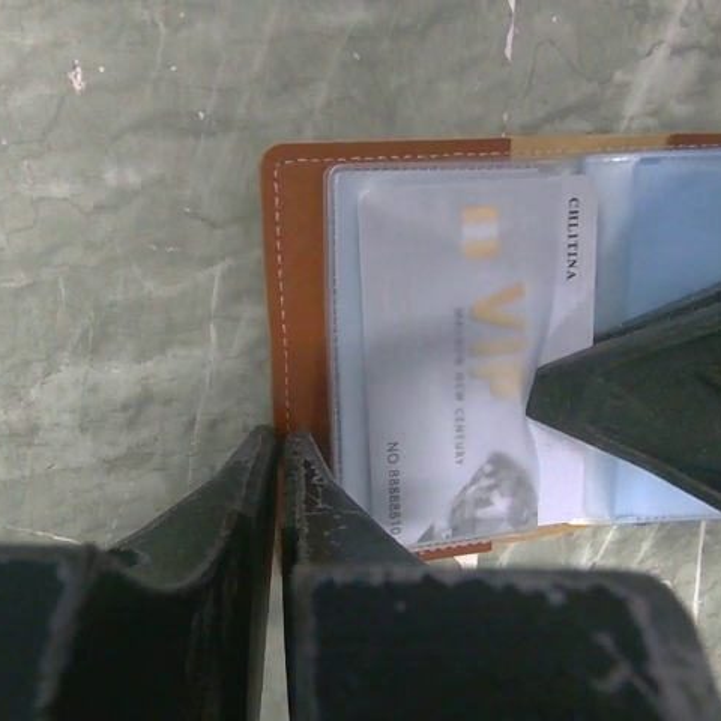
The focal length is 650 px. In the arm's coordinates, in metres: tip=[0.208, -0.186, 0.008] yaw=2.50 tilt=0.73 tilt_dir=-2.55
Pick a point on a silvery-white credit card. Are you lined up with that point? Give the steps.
Silvery-white credit card: at (475, 247)
Where the gripper would land if lowered vertically: (276, 434)
Error right in the image: about 0.042 m
Error up in the image: about 0.044 m
Image right, in the arm's axes = (cos(yaw), sin(yaw)) = (cos(2.50), sin(2.50)) = (-0.801, 0.598)
Image up, in the arm's axes = (-sin(yaw), cos(yaw)) = (-0.598, -0.801)
Move = error right * image right + error up * image up = 0.042 * (-0.801, 0.598) + 0.044 * (-0.598, -0.801) = (-0.060, -0.010) m
New position = tip + move = (0.208, -0.186) + (-0.060, -0.010) = (0.148, -0.196) m
Length of the move = sqrt((-0.060)^2 + (-0.010)^2) = 0.061 m
Lined up (within 0.02 m)? 0.061 >= 0.02, so no
